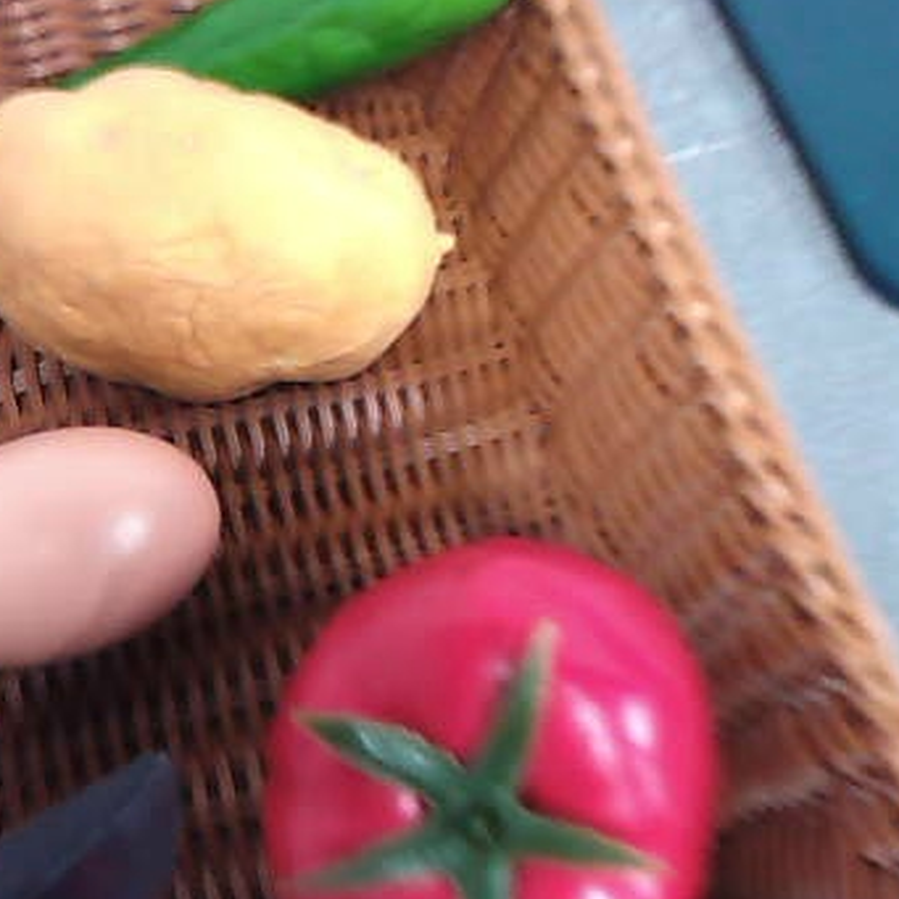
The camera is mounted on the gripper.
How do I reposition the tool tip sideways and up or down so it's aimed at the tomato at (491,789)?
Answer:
1.3 cm left and 3.4 cm down
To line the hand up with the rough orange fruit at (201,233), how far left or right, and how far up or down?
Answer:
7.2 cm left and 3.7 cm up
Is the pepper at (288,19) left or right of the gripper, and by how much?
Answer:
6.5 cm left
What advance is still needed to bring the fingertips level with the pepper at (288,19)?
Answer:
19.0 cm
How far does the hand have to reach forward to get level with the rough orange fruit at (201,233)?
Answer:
12.9 cm
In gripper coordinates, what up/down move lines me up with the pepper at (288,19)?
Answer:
7.6 cm up
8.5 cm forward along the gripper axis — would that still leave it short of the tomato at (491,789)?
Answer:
no
